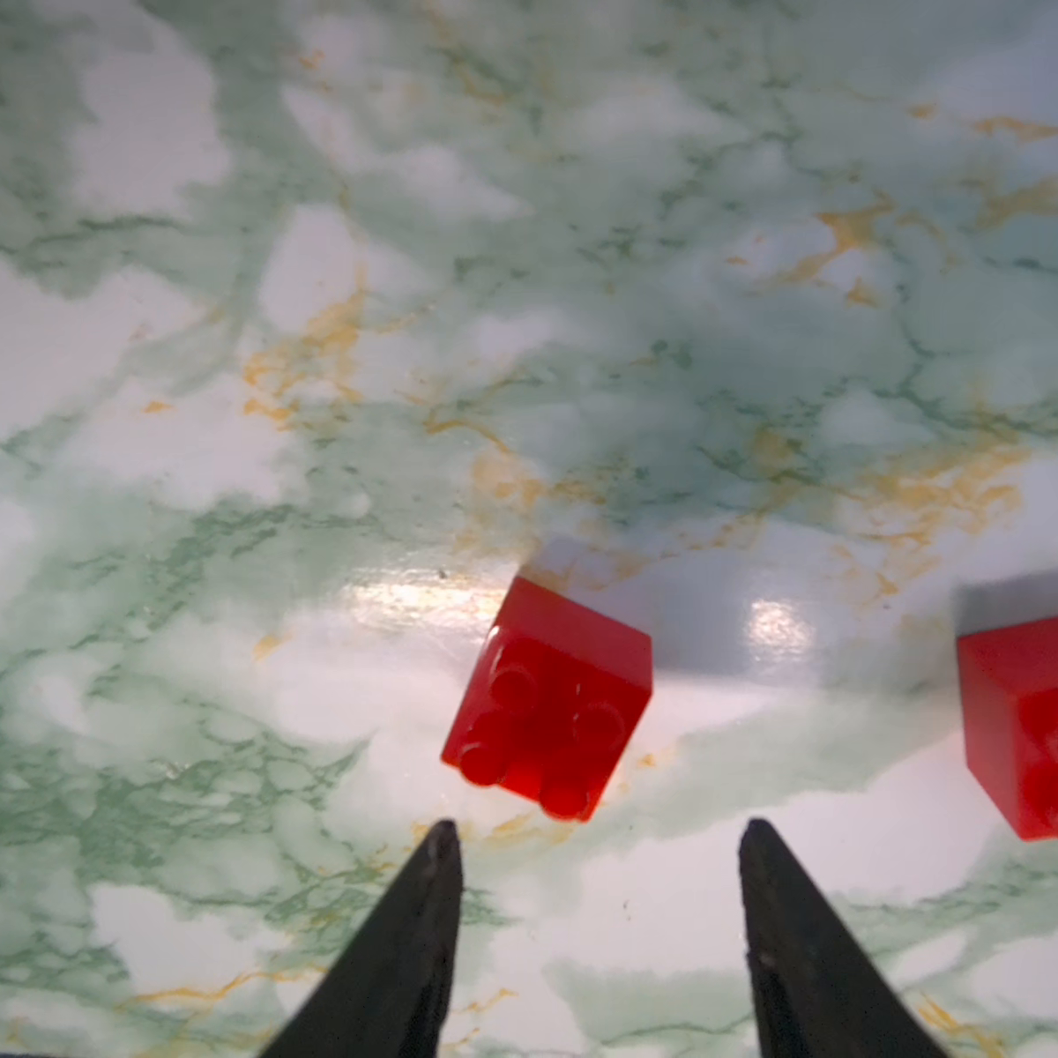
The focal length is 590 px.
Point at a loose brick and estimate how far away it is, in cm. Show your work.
Position in the image: (549, 697)
Edges: (475, 669), (629, 741)
Apparent span = √((629 − 475)² + (741 − 669)²) = 170 px
Real span ≈ 3.0 cm
Distance from the camera = focal length × real span ÷ apparent span = 590 × 3.0 ÷ 170 = 10.4 cm
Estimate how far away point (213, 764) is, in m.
0.141
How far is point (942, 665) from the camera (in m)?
0.124
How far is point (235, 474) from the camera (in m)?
0.121
